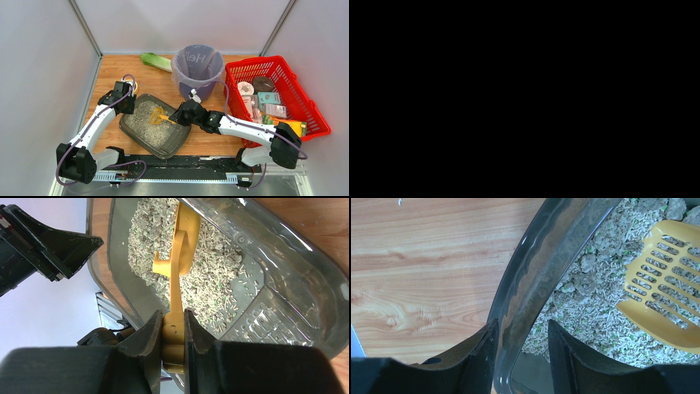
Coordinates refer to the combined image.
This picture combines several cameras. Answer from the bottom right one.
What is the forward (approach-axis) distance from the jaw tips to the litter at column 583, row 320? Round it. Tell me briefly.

5 cm from the fingertips.

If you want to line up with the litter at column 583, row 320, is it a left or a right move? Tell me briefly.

Should be right.

